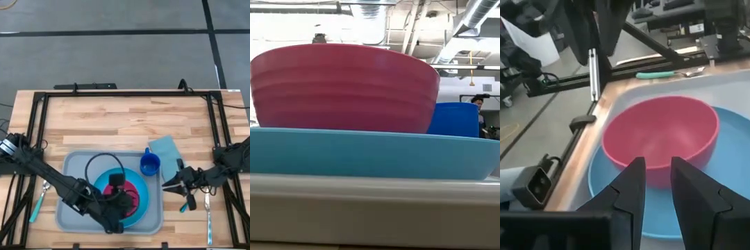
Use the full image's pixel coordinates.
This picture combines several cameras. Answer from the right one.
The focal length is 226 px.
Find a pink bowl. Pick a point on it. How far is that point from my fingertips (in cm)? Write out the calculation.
Where the fingertips would meet: pixel (657, 165), depth ≈ 10.9 cm
Pink bowl: pixel (660, 135), depth ≈ 33.6 cm
Forward = object depth - fingertip depth = 33.6 - 10.9 = 22.7 cm
Right of the fingertips ≈ 2.6 cm
Down from the fingertips ≈ -0.5 cm
Total distance = √(forward² + right² + down²) = √(22.7² + 2.6² + (-0.5)²) = 22.9 cm
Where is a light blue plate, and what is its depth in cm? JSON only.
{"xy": [746, 173], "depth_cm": 28.3}
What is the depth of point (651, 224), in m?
0.259
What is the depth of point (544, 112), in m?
2.755
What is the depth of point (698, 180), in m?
0.078
